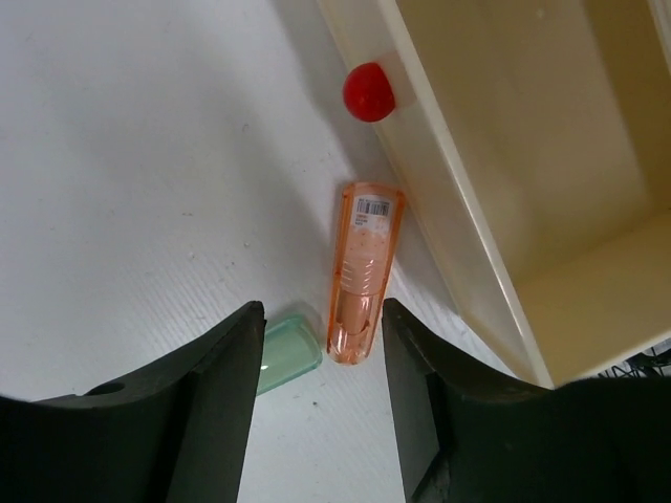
wondering how long the orange tube at (x=362, y=275) is
Answer in a sentence. -> From one end to the other, the orange tube at (x=362, y=275) is roughly 8.5 cm.
Find the true width of the orange tube at (x=362, y=275). Answer in a sentence. -> The span of the orange tube at (x=362, y=275) from edge to edge is 2.5 cm.
If you measured straight from the orange tube at (x=362, y=275) to the green tube at (x=286, y=346) with a ruler, what would you get? Answer in a sentence. -> Taking depth into account, the orange tube at (x=362, y=275) and the green tube at (x=286, y=346) are 4.6 cm apart.
